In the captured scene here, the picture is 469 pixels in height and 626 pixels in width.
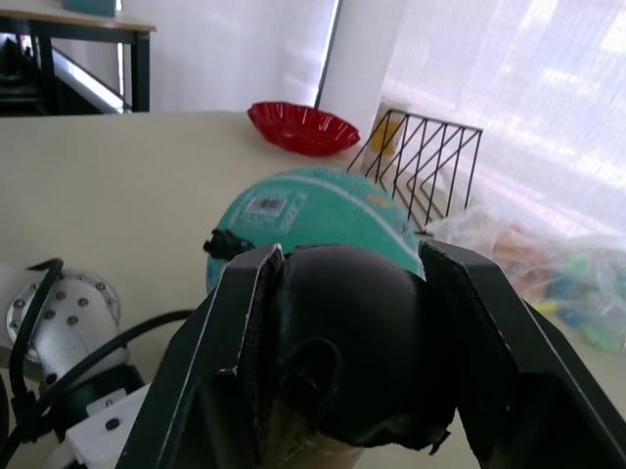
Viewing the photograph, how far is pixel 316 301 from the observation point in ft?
0.23

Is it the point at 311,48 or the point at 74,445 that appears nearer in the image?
the point at 74,445

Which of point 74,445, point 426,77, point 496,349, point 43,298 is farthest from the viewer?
point 426,77

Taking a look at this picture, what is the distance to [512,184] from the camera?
30.61 inches

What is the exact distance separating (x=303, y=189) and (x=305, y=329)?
20.2 centimetres

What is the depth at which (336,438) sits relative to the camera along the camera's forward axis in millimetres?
62

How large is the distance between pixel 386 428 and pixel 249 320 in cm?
2.8

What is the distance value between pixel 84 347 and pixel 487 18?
855 millimetres

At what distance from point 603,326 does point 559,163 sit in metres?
0.37

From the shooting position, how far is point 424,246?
0.09m

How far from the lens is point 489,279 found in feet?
0.22

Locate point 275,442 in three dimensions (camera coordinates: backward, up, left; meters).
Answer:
(-0.075, -0.041, 0.008)

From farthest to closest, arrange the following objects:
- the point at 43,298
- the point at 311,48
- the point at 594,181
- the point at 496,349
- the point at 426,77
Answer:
1. the point at 311,48
2. the point at 426,77
3. the point at 594,181
4. the point at 43,298
5. the point at 496,349

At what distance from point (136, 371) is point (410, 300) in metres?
0.21

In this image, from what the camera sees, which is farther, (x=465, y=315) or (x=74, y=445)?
(x=74, y=445)

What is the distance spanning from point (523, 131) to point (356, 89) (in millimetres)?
427

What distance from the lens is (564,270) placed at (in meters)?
0.53

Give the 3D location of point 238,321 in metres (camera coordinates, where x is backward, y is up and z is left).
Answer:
(-0.063, -0.015, 0.013)

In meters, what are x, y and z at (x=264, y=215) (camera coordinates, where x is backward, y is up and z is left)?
(-0.256, 0.011, 0.034)

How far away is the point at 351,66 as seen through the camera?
99.1 cm

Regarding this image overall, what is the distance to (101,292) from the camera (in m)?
0.24

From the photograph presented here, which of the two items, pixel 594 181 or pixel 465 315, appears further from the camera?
pixel 594 181

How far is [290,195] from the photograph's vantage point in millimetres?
261
